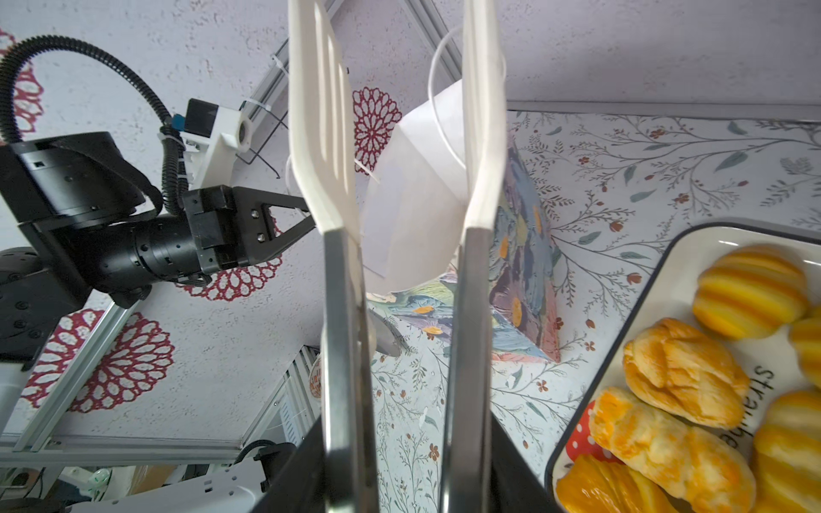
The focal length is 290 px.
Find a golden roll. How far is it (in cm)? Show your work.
Location: (685, 376)
Edges: (669, 412), (705, 335)
Size in pixels = √((705 − 669)² + (412 − 335)²) = 85 px
Physical size ≈ 7.7 cm
Distance = focal length × physical size / size in pixels = 290 × 7.7 / 85 = 26.3 cm
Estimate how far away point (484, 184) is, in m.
0.073
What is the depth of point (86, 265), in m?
0.235
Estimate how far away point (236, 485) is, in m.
0.364
